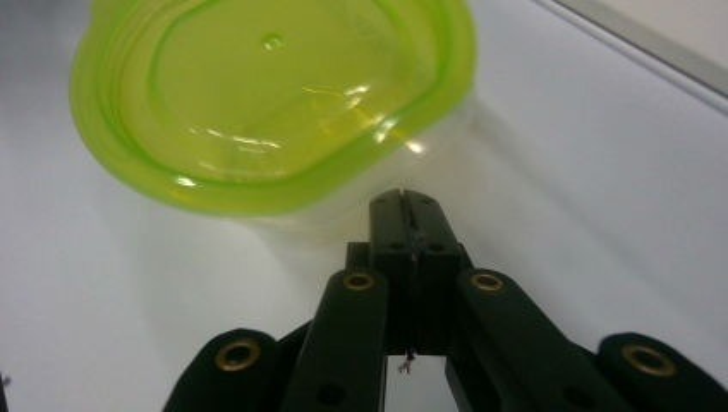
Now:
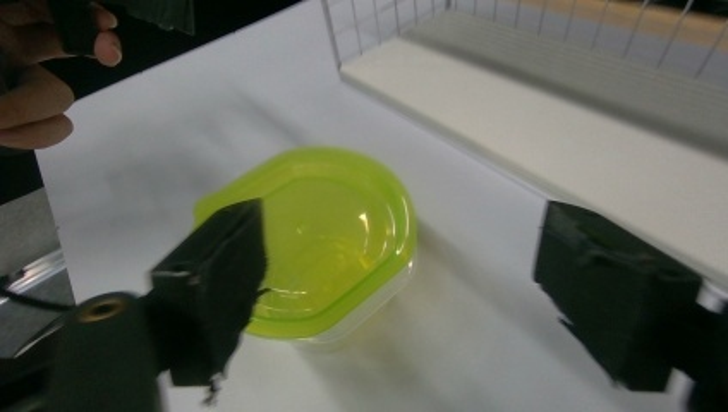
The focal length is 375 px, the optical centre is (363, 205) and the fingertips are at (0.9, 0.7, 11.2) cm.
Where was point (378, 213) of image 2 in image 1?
[407, 28]
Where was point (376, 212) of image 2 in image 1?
[405, 25]
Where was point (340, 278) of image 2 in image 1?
[329, 130]
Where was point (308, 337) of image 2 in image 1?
[281, 215]
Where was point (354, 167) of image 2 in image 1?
out of view
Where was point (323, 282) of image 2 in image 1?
[303, 134]
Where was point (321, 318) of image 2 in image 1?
[303, 183]
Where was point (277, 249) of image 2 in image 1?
[230, 73]
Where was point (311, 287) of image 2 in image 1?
[285, 139]
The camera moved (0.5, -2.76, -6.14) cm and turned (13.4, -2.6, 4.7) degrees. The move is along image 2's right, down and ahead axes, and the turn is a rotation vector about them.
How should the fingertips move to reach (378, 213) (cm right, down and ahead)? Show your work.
Match in image 1: (407, 28)
Lens distortion: small
Corrected for the turn = (407, 28) rotated by (-13.4, 2.6, -4.7) degrees = (410, 122)
Shift in y = 122 − 213 = -91 px
Pixels from centre = 122 − 205 = -83 px
Depth = (focal length × move down − pixels from centre × move ahead) ÷ shift = (375 × (-2.76) − (-83) × (-6.14)) ÷ (-91) = (-1035 − 509.62) ÷ (-91) = -1544.62 ÷ (-91) = 17.0 cm
Right of the camera = (x − centre x) × depth ÷ focal length = (378 − 363) × 17.0 ÷ 375 = 0.7 cm
Down from the camera = (y − centre y) × depth ÷ focal length = (213 − 205) × 17.0 ÷ 375 = 0.4 cm
Offset = (right, down, depth) − fingertips = (0.7, 0.4, 17.0) − (0.9, 0.7, 11.2) = (-0.2, -0.3, 5.8) cm
Is that point where the fingertips would close? no
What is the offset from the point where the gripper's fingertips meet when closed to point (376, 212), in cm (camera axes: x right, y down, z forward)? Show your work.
Match in image 1: (405, 25)
Lens distortion: small
Corrected for the turn = (405, 25) rotated by (-13.4, 2.6, -4.7) degrees = (408, 120)
Shift in y = 120 − 212 = -92 px
Pixels from centre = 120 − 205 = -85 px
Depth = (focal length × move down − pixels from centre × move ahead) ÷ shift = (375 × (-2.76) − (-85) × (-6.14)) ÷ (-92) = (-1035 − 521.9) ÷ (-92) = -1556.9 ÷ (-92) = 16.9 cm
Right of the camera = (x − centre x) × depth ÷ focal length = (376 − 363) × 16.9 ÷ 375 = 0.6 cm
Down from the camera = (y − centre y) × depth ÷ focal length = (212 − 205) × 16.9 ÷ 375 = 0.3 cm
Offset = (right, down, depth) − fingertips = (0.6, 0.3, 16.9) − (0.9, 0.7, 11.2) = (-0.3, -0.4, 5.7) cm
Is that point where the fingertips would close? no
